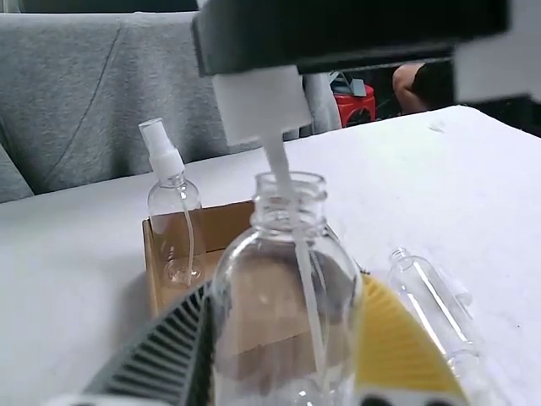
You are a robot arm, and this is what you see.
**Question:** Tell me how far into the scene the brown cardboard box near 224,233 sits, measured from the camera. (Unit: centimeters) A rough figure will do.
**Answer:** ~41 cm.

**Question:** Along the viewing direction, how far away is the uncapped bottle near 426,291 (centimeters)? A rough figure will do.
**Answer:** ~38 cm.

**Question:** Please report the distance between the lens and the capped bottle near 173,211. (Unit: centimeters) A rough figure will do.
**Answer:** ~32 cm.

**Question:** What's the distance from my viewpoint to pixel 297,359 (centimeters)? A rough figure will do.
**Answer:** ~10 cm.

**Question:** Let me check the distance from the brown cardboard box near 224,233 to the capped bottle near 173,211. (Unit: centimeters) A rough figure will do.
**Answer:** ~10 cm.

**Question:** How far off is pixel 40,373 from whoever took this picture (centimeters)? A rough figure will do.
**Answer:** ~31 cm.

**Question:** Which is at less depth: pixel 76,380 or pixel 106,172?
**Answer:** Pixel 76,380.

